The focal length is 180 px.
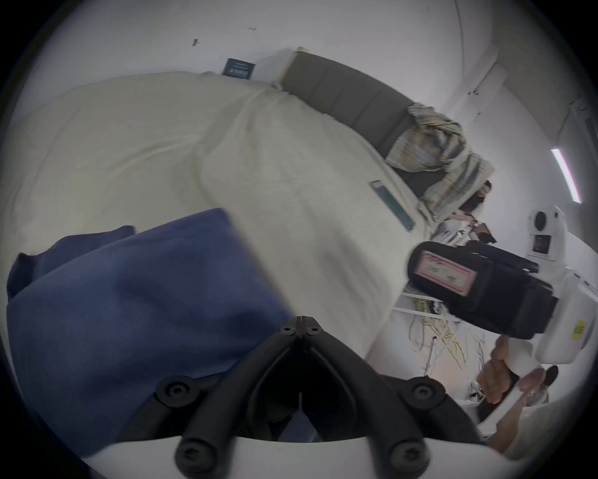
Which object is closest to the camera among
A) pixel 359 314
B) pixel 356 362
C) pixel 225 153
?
pixel 356 362

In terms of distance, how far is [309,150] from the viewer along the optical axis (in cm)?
34.3

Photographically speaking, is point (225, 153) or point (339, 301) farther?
point (225, 153)

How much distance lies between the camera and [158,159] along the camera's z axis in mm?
151

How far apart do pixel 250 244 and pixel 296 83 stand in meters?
1.042

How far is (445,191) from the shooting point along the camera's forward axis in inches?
17.22

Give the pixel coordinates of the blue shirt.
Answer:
(130, 307)

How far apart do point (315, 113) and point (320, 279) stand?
0.687m

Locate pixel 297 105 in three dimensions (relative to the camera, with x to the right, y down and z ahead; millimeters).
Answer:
(-8, -524, 561)

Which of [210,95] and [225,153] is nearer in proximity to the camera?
[225,153]

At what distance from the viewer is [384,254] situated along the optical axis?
0.883ft

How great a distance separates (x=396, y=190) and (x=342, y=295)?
45.7cm

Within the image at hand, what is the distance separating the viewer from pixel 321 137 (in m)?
0.429

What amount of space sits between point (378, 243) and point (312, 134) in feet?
1.071

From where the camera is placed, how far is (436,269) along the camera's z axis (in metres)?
0.087

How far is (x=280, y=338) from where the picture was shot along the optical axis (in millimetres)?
81

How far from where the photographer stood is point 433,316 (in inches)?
33.88

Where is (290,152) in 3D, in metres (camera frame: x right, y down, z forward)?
(-0.017, -0.160, 0.297)
